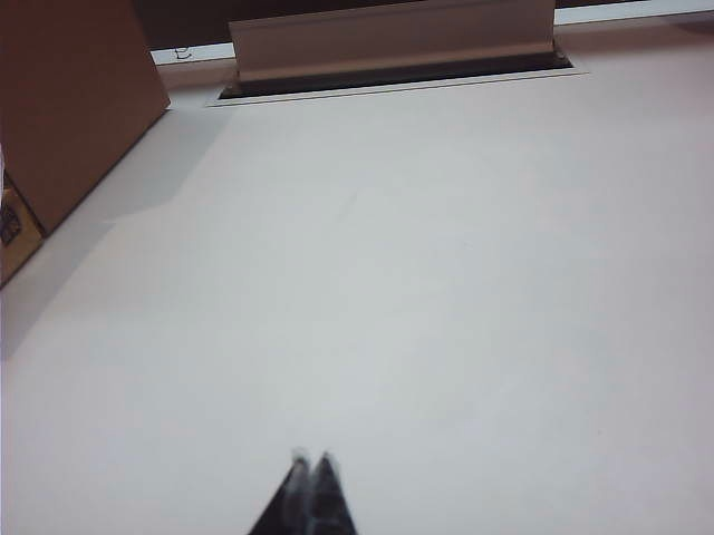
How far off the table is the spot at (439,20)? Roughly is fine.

33 millimetres

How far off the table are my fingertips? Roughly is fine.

111 millimetres

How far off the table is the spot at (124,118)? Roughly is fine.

29 millimetres

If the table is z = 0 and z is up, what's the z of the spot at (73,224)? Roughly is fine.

0 millimetres

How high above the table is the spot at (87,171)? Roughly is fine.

17 millimetres

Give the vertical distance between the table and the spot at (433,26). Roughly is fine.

28 millimetres

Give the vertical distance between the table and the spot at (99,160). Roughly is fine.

17 millimetres

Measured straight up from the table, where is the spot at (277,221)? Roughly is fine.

0 millimetres

